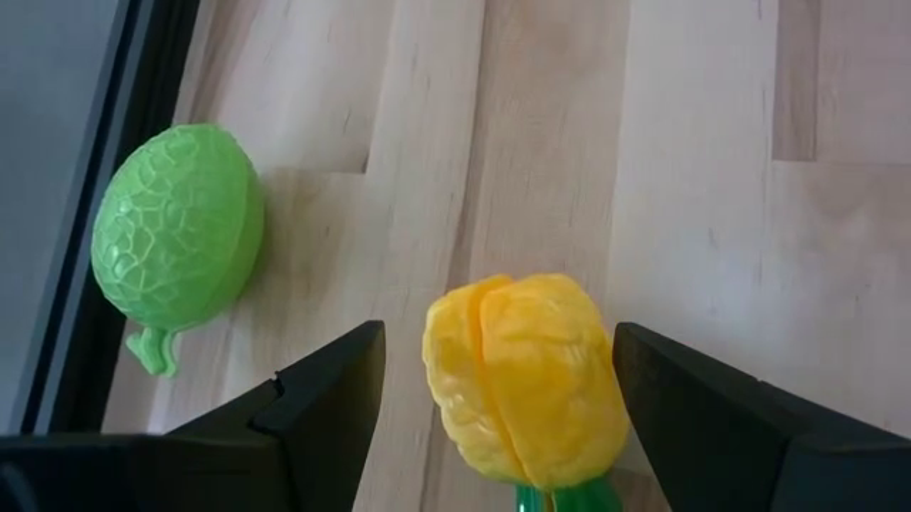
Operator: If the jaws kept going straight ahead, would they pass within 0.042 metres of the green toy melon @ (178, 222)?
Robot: No.
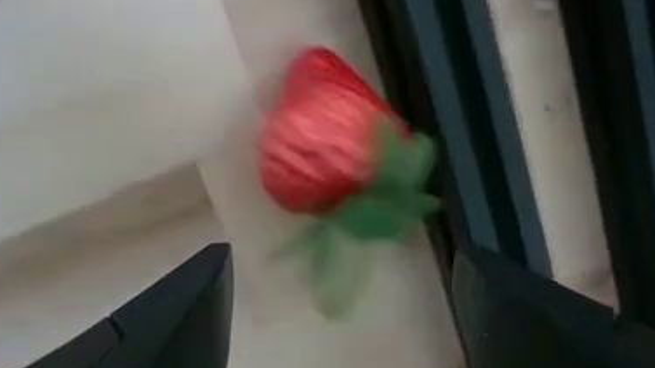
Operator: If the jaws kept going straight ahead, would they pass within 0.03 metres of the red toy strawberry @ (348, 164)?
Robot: Yes.
